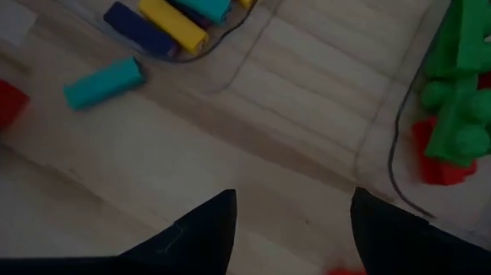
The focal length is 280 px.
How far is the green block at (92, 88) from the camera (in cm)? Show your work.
True span: about 7.7 cm
Edge pixels: (67, 100), (139, 67)
Span in pixels = sqrt((139 - 67)^2 + (100 - 67)^2) = 79 px
Distance = focal length * true span / span in pixels = 280 * 7.7 / 79 = 27.3 cm
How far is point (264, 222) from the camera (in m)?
0.275
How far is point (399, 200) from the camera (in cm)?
27.7
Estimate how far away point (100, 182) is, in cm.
27.6
